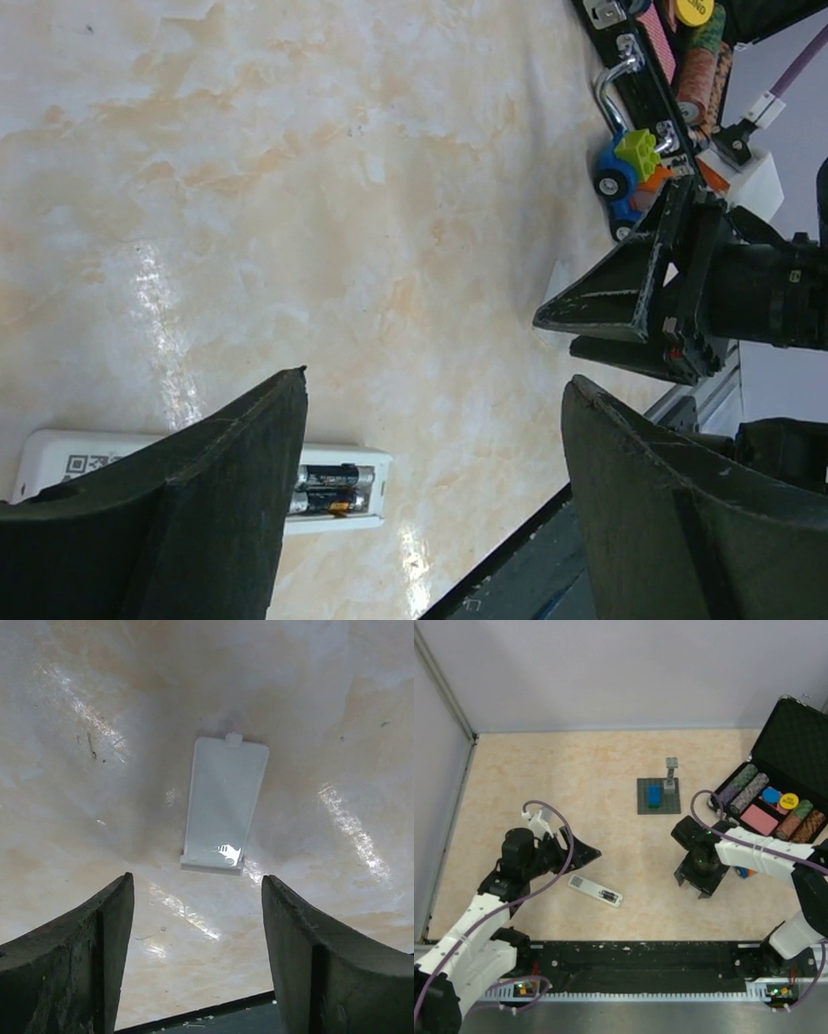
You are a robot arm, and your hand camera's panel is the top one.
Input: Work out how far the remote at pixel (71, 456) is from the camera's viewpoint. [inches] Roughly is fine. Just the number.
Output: 7
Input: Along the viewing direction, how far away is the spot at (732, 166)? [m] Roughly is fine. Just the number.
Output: 0.36
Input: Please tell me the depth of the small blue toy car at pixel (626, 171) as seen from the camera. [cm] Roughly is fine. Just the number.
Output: 46
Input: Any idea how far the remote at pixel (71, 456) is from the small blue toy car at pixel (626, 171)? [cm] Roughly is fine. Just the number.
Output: 42
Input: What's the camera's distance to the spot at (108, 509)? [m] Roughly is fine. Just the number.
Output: 0.06
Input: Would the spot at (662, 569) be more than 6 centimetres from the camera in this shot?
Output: Yes
